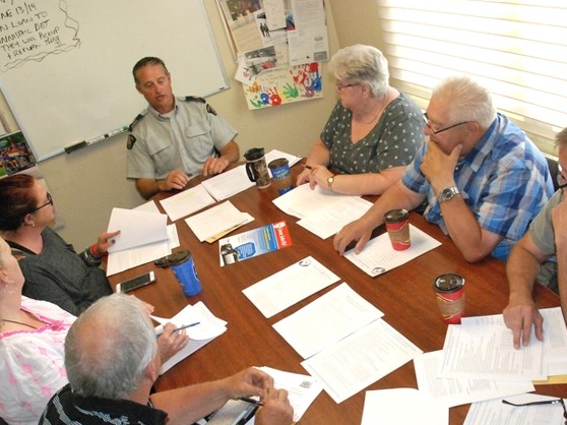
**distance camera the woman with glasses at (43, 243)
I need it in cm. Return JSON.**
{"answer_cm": 219.1}

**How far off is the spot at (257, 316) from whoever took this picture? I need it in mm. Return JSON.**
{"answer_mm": 1672}

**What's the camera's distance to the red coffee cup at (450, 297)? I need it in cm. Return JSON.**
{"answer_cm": 144.1}

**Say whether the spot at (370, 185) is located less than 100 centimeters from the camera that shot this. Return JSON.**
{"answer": false}

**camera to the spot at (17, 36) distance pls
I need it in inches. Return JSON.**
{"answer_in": 105.4}

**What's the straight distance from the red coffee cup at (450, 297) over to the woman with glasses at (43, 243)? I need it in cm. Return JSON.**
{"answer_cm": 140.6}

